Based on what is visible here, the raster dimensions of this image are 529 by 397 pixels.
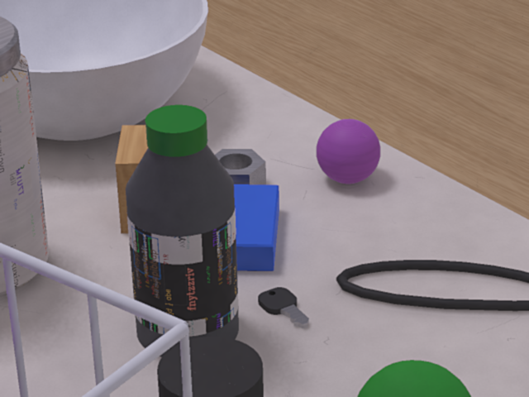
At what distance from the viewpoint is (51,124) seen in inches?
36.37

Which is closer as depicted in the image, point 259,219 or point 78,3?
point 259,219

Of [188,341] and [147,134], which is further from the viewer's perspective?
[147,134]

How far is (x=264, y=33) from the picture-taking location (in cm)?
264.2

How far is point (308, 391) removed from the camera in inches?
29.00

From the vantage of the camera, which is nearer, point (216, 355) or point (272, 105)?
point (216, 355)

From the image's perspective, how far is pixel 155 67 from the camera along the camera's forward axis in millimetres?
915

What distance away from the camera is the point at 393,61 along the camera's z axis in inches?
99.62

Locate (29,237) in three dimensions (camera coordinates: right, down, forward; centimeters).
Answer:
(-12.8, 2.1, 80.7)

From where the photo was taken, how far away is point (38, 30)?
41.12 inches

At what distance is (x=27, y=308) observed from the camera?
2.637 ft

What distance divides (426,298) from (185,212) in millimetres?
155

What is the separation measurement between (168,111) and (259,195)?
0.503ft

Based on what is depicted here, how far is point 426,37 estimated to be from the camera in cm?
261.3

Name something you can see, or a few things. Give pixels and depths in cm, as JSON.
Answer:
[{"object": "key", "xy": [283, 305], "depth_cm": 79.5}, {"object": "bowl", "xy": [103, 43], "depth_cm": 104.8}]

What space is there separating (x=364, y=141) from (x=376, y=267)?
0.099 metres

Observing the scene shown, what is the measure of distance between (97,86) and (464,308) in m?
0.267

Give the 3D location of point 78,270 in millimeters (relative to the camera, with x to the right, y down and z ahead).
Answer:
(-105, 40, 836)
